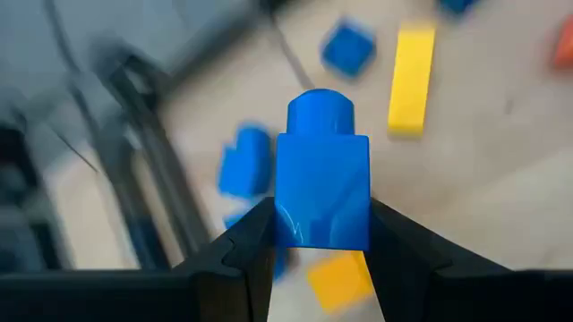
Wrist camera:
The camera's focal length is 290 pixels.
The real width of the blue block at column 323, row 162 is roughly 1.1 inches.
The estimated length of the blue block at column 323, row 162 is 2.0 inches.
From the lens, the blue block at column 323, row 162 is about 3.5 inches away.
